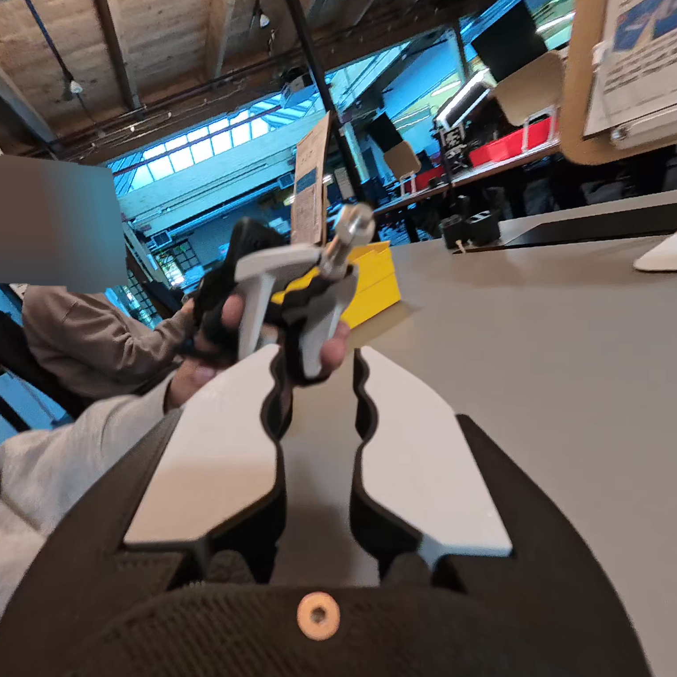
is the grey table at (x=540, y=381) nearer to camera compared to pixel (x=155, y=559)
No
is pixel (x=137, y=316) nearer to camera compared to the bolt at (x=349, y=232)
No
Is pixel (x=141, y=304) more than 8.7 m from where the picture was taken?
No
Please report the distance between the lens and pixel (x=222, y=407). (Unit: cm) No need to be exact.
9 cm
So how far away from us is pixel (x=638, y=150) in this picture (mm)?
357 mm
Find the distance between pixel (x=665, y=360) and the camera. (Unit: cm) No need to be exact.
27 cm
